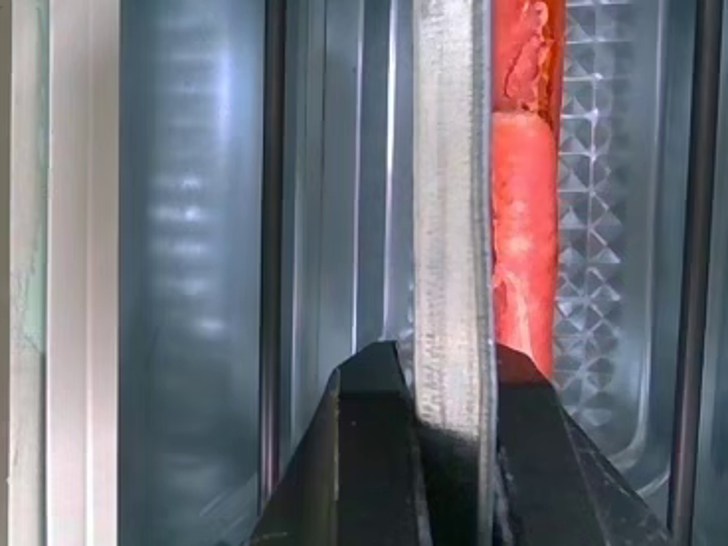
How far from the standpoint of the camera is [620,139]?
1.183 ft

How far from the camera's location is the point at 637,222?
0.361 meters

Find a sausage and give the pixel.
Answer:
[527,58]

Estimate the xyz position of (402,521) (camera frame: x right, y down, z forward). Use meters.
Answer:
(0.003, 0.019, 0.060)

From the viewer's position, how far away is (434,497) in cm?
6.7

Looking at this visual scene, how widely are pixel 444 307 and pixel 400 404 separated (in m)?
0.011

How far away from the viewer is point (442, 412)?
0.222ft

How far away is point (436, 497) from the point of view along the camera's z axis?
67mm

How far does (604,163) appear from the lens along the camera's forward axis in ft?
1.193

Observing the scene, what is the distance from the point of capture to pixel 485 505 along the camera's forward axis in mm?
66

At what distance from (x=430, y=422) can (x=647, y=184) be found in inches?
12.59

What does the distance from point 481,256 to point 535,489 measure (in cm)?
2.0

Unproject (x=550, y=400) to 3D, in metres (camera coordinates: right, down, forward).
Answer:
(0.017, 0.012, 0.072)

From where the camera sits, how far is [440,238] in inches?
2.58
